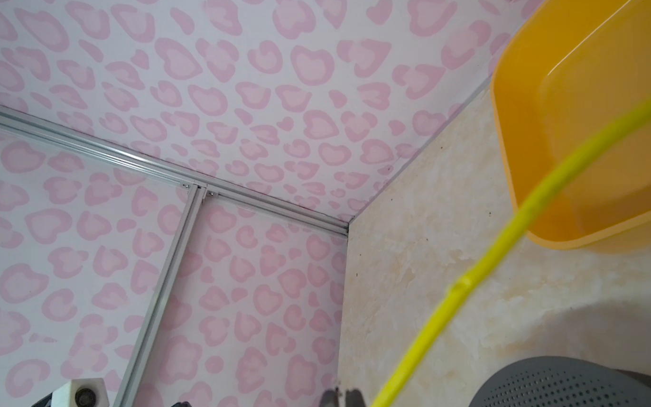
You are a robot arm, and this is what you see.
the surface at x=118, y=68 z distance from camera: 0.610 m
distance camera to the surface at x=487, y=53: 0.480 m
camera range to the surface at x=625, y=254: 0.245 m
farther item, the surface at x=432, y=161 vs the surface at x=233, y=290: The surface at x=233, y=290
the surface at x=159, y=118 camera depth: 0.692 m
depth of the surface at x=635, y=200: 0.247 m
